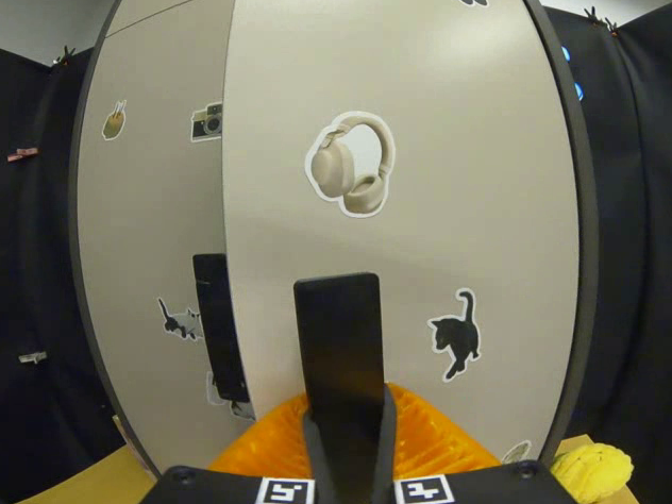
Input: the headphone sticker at (341, 187) how wide
Answer in a sentence.
Output: To grasp the headphone sticker at (341, 187), the gripper must open about 1.4 in.
